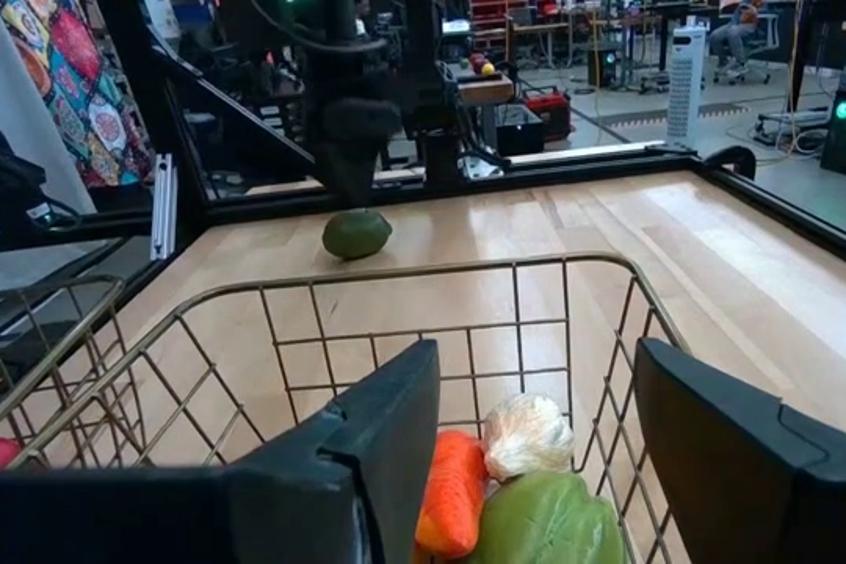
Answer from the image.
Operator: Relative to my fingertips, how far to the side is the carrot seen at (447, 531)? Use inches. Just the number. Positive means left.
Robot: 1.0
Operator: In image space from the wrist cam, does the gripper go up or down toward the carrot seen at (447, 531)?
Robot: down
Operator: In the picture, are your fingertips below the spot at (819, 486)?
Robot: no
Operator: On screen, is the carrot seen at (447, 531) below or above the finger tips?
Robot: below
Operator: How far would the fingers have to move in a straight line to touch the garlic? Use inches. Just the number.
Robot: 4.4
